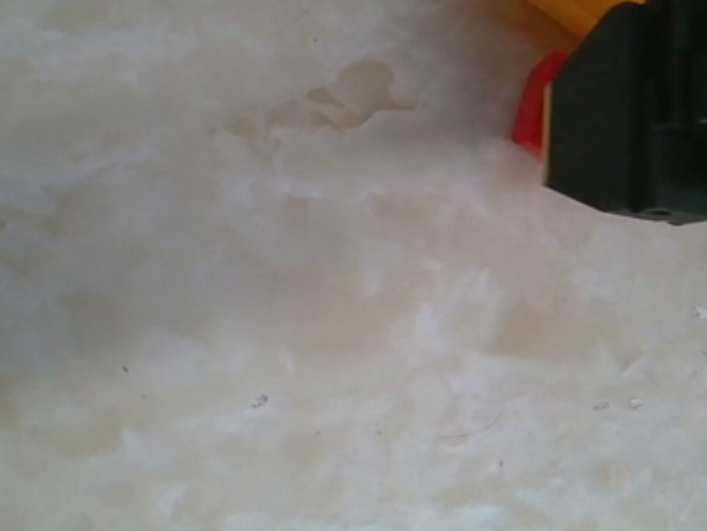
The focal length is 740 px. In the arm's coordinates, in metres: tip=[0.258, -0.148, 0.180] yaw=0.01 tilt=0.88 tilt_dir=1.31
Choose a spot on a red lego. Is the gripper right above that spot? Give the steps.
Red lego: at (523, 123)
Going straight down, the gripper lands at: (193, 468)
Offset right in the picture ≈ 0.122 m
Offset up in the picture ≈ 0.136 m
Picture right, in the arm's axes = (cos(yaw), sin(yaw)) = (cos(0.01), sin(0.01)) = (1.000, 0.010)
Picture up, in the arm's axes = (-sin(yaw), cos(yaw)) = (-0.010, 1.000)
Move = offset right * picture right + offset up * picture up = 0.122 * (1.000, 0.010) + 0.136 * (-0.010, 1.000) = (0.121, 0.137) m
New position = tip + move = (0.258, -0.148) + (0.121, 0.137) = (0.379, -0.011) m
Distance to move = sqrt(0.121^2 + 0.137^2) = 0.183 m
Lined up (within 0.02 m)? 0.183 >= 0.02, so no
